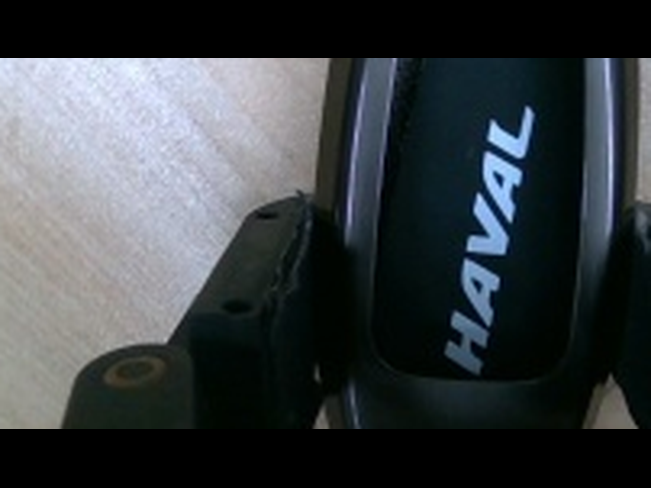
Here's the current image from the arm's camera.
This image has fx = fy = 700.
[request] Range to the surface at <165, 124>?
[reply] approximately 105 mm
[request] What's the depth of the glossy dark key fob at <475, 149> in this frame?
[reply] approximately 79 mm
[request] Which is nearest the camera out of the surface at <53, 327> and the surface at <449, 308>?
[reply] the surface at <449, 308>
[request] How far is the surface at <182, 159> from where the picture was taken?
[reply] approximately 107 mm
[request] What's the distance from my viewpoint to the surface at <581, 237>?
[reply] approximately 77 mm
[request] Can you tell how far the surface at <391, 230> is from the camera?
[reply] approximately 81 mm
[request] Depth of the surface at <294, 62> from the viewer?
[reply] approximately 101 mm
